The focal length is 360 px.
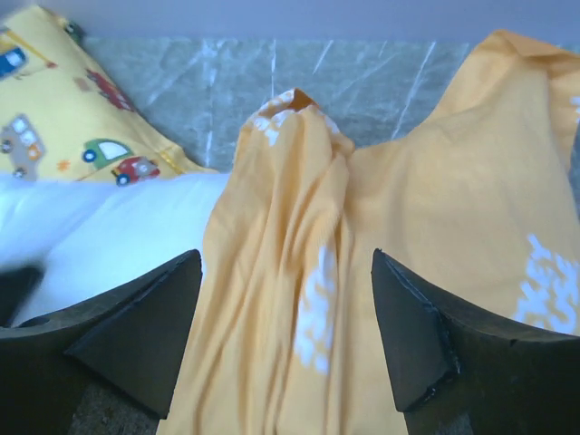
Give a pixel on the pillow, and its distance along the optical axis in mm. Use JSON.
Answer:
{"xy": [110, 227], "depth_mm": 294}

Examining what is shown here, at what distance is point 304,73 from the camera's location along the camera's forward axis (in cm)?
53.9

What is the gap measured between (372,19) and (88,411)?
21.55 inches

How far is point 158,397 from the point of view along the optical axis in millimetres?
104

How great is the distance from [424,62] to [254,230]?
389 mm

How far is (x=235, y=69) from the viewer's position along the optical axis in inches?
22.22

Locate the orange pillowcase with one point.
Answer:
(426, 200)

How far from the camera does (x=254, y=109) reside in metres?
0.54

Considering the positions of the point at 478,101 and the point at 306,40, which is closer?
the point at 478,101

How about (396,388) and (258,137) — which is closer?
(396,388)

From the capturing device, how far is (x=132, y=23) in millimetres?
594

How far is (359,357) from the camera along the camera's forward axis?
10.17 inches

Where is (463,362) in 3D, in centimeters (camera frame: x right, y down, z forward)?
(3.1, 2.7, 6.6)

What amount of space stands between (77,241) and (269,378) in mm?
191

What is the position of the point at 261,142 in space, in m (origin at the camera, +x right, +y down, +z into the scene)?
(-0.031, -0.063, 0.310)

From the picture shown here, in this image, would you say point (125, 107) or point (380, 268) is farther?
point (125, 107)

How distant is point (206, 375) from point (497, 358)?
23.7 centimetres

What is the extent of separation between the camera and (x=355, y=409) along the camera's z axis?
0.25m

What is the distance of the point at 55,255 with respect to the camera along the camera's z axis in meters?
0.28
